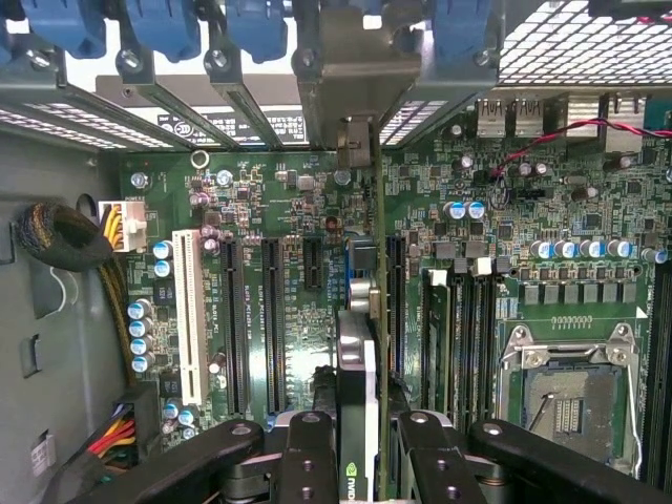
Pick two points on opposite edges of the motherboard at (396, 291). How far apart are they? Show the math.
True size ≈ 27.3 cm
Opposite edges: (128, 277), (652, 306)
Size in the image = √((652 - 128)² + (306 - 277)²) = 525 px
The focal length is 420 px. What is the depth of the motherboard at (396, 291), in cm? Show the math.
Depth = focal length · true size / size in the image = 420 · 27.3 / 525 = 21.8 cm
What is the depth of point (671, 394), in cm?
22.2
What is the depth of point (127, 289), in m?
0.207
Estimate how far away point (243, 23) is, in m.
0.084
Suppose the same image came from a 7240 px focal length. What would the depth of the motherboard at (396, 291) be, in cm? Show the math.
Depth = focal length · true size / size in the image = 7240 · 27.3 / 525 = 376.5 cm
